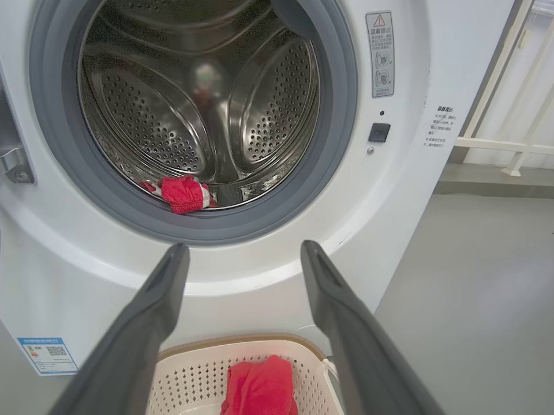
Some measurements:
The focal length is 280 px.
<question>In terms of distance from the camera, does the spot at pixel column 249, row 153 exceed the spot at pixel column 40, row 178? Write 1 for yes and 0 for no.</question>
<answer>1</answer>
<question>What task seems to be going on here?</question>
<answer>Moving laundry between washer and basket</answer>
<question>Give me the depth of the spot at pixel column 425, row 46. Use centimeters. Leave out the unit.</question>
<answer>30.1</answer>
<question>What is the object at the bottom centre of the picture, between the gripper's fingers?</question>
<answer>It is a cream-coloured basket with small holes and red cloth inside.</answer>
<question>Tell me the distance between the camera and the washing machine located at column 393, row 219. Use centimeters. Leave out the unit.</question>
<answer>40.8</answer>
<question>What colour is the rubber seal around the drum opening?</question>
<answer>The rubber seal is grey.</answer>
